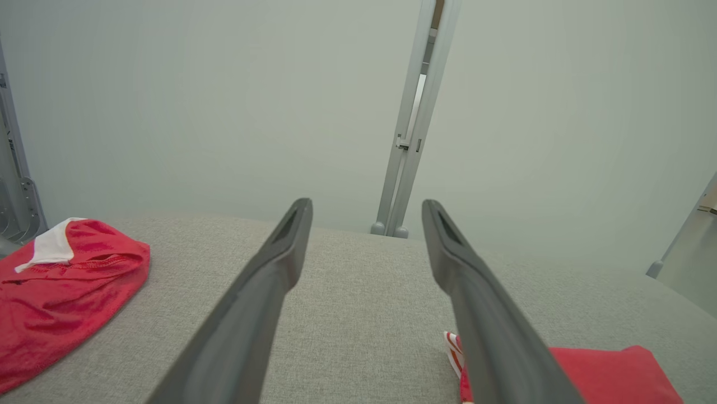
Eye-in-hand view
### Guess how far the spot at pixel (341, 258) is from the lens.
39.7 centimetres

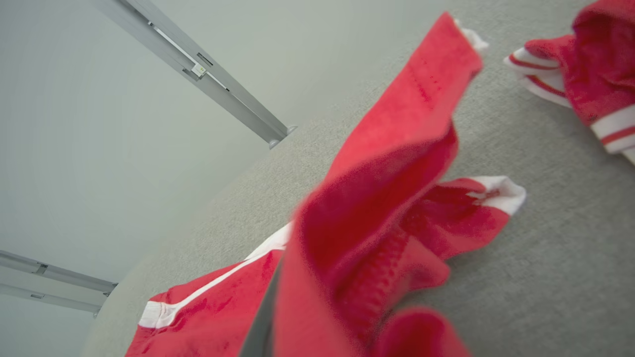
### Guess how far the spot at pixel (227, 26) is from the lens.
48.8 centimetres

